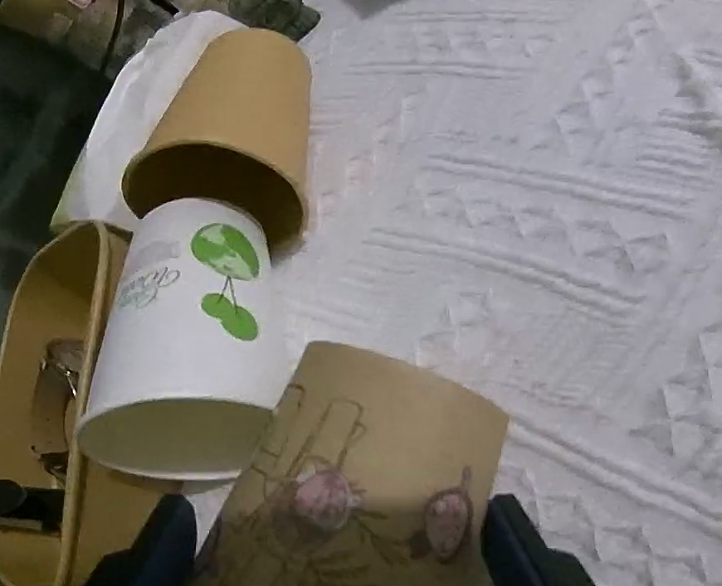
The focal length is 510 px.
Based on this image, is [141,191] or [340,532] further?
[141,191]

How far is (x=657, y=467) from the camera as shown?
10.5 cm

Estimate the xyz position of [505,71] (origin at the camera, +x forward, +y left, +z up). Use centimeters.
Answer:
(17.3, -5.4, 8.4)

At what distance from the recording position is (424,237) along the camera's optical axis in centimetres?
16.7

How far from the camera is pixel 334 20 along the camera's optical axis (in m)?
0.245

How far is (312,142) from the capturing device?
0.709 feet

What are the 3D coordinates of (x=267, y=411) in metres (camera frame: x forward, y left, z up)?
(0.134, 0.025, -0.032)

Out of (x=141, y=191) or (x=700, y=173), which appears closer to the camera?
(x=700, y=173)

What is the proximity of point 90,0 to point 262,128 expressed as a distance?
0.214 m

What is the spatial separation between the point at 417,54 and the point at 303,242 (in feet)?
0.313

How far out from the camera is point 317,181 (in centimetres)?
20.5

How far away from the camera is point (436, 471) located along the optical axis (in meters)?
0.096

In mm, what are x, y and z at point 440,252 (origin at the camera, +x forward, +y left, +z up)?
(162, -25, 13)

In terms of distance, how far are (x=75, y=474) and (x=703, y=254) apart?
20.6 cm

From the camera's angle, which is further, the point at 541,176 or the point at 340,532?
the point at 541,176

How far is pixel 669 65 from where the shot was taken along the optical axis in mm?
137

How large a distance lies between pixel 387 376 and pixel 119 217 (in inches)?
5.47

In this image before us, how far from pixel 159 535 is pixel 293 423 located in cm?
3.6

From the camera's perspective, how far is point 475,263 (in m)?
0.154

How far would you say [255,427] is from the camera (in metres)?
0.142

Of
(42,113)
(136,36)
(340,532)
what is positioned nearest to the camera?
(340,532)

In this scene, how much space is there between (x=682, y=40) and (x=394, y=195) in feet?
0.404

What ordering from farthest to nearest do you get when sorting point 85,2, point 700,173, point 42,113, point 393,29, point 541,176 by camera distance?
1. point 42,113
2. point 85,2
3. point 393,29
4. point 541,176
5. point 700,173
